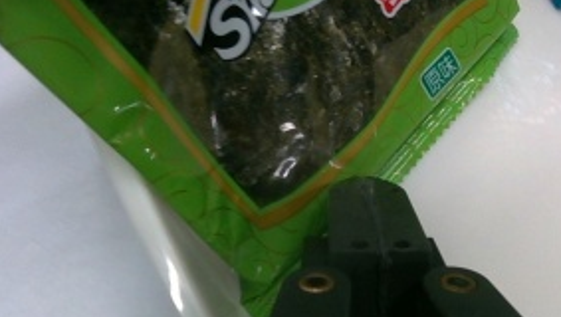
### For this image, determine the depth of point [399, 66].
About 4.3 inches

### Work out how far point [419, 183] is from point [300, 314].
About 2.7 inches

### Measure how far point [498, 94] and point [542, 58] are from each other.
About 0.8 inches

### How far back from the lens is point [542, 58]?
About 5.2 inches

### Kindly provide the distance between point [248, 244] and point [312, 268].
About 1.1 inches

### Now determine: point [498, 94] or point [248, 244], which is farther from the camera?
Point [498, 94]

